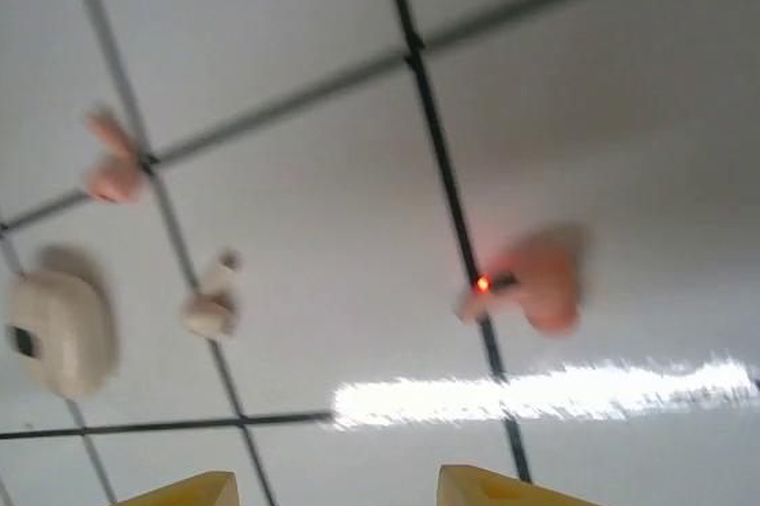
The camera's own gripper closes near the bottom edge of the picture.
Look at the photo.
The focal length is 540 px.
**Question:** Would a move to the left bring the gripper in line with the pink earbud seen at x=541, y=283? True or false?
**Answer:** False

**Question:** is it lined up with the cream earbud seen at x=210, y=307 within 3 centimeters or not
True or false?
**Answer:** False

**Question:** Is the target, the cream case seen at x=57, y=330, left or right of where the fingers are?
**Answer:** My answer: left.

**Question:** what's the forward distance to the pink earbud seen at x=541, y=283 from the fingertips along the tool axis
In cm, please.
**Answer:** 5.2 centimeters ahead.

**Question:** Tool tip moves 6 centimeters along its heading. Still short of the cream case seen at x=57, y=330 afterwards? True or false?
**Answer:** True

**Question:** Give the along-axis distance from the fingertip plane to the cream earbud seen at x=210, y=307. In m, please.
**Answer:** The cream earbud seen at x=210, y=307 is 0.100 meters ahead.

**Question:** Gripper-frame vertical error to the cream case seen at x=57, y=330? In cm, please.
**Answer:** Move the gripper 3.1 centimeters down.

